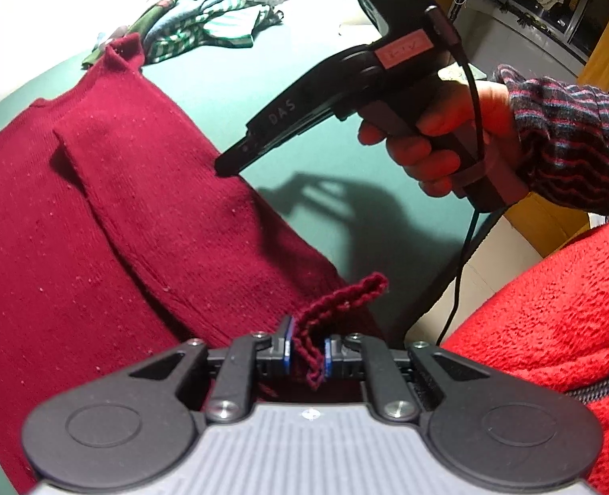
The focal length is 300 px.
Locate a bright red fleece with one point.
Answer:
(544,324)

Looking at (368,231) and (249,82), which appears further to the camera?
(249,82)

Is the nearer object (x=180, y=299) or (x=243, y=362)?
(x=243, y=362)

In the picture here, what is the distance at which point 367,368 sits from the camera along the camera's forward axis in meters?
0.082

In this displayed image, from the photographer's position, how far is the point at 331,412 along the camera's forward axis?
0.061 m

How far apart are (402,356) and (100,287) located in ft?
0.645

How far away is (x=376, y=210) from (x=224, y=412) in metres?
0.221

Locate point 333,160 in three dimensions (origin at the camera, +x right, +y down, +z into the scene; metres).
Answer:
(0.028, -0.085, 0.280)

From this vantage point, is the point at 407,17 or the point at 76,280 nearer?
the point at 407,17

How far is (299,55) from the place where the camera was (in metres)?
0.412

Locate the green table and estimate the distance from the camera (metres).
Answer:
(264,84), 0.345 metres

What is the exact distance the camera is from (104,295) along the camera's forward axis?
17.2 cm

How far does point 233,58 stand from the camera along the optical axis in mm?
383

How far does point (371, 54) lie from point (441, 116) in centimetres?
5.6

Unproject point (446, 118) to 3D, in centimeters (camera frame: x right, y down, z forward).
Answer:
(8.5, -7.8, 15.2)

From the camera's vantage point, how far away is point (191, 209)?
20.8 centimetres

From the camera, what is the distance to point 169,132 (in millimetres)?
246

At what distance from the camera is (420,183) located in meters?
0.206

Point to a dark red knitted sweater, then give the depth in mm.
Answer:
(104,223), 197 mm

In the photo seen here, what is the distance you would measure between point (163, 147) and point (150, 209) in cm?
6.8
